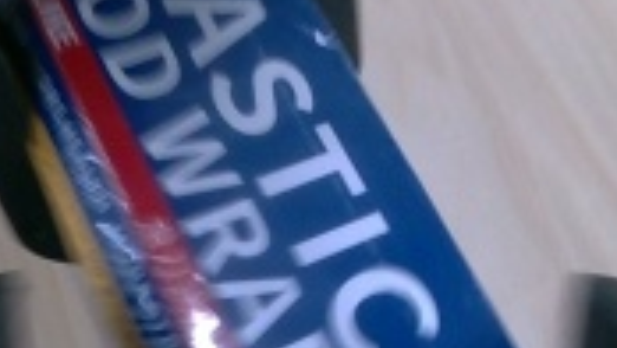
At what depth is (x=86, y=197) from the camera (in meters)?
0.100

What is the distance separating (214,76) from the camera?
0.362ft

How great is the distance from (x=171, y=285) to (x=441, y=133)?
0.625 ft

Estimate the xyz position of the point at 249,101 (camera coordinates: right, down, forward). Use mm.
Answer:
(-8, -10, 110)

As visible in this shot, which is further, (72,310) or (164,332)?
(72,310)

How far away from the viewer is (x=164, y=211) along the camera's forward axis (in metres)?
0.100

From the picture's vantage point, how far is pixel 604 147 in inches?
10.73

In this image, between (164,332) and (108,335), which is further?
(108,335)

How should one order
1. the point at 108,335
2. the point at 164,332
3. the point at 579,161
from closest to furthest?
1. the point at 164,332
2. the point at 108,335
3. the point at 579,161

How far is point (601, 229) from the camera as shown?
258 mm

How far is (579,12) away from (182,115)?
229 millimetres

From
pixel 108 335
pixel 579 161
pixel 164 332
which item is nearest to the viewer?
pixel 164 332

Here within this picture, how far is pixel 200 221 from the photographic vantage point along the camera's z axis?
10.0 centimetres

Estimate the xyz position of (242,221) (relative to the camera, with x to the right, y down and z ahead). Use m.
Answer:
(-0.009, 0.006, 0.102)

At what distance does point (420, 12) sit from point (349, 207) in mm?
206

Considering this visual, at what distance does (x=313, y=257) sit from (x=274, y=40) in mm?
33

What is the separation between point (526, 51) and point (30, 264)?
0.189 metres

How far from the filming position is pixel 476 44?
292 mm

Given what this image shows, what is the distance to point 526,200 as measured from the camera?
0.263 m

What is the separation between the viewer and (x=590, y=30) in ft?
0.970

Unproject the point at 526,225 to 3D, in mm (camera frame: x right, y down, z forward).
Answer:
(70, 17, 258)

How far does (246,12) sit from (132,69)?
0.019 meters
